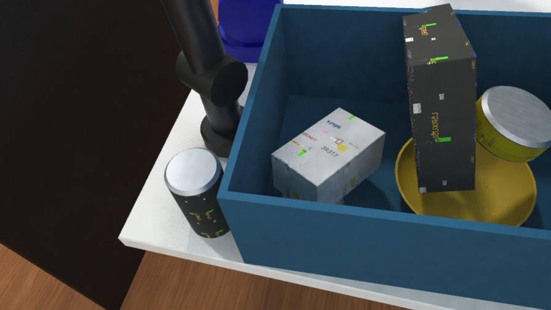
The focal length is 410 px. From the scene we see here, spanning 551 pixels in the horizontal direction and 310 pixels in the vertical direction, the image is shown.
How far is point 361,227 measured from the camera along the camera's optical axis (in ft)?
1.252

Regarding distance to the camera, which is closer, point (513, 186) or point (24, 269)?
point (513, 186)

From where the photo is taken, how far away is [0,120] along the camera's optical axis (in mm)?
680

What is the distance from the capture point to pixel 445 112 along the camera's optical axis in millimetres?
406

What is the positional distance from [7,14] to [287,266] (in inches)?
23.46

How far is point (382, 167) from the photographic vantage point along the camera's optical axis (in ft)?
1.919

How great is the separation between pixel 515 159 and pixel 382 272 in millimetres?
185

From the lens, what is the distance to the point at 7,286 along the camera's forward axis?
120.0cm

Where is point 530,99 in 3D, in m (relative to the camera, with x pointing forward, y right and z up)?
(0.449, 0.278, 0.060)

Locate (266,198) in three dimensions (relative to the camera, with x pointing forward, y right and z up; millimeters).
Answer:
(382, -8, -40)

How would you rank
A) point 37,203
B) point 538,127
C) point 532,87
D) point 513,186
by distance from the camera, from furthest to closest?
point 37,203 > point 532,87 > point 513,186 > point 538,127

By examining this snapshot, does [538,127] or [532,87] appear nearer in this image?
[538,127]

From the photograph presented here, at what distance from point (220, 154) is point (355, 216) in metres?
0.298

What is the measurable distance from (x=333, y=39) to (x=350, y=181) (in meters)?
0.205

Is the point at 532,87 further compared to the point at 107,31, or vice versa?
the point at 107,31

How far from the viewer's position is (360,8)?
530mm

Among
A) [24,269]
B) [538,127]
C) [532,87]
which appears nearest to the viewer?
[538,127]

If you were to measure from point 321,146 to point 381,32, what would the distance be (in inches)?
7.17

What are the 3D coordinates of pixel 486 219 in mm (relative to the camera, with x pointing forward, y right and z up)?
(518, 265, -81)

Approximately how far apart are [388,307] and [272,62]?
2.621 feet

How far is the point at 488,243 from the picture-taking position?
360 millimetres

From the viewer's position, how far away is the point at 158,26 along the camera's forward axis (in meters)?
1.103

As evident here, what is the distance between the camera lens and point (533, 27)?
0.503m
